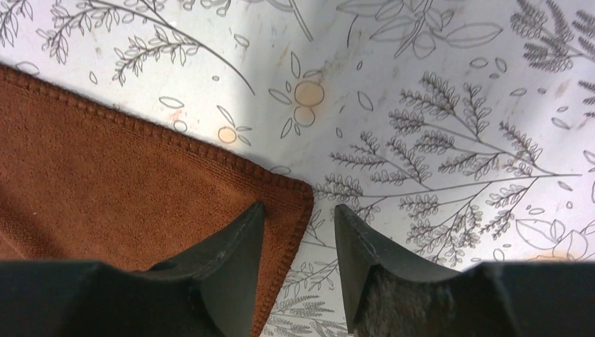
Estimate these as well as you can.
Operator: Estimate how far from the lens the towel @ column 104, row 181 is. Give it in millimeters. No need to be exact.
Robot: Approximately 155 millimetres.
Operator: Camera distance of the spot at column 458, row 165 in millimeters? No need to be exact.
Robot: Depth: 140 millimetres.
Operator: Depth reading at the spot at column 481, row 66 in millimeters? No need to be exact.
Robot: 125 millimetres, roughly.
Operator: If I drew a straight line from the spot at column 20, row 160 to the towel @ column 104, row 181, how long would it be in millimeters? No need to be exact.
Robot: Approximately 44 millimetres.
Operator: What depth does the camera see the spot at column 208, row 72 at in millimeters? No need to be exact.
Robot: Somewhere near 135 millimetres.
Operator: does the camera sit more than 50 millimetres from the spot at column 511, row 18
Yes or no?
Robot: Yes.
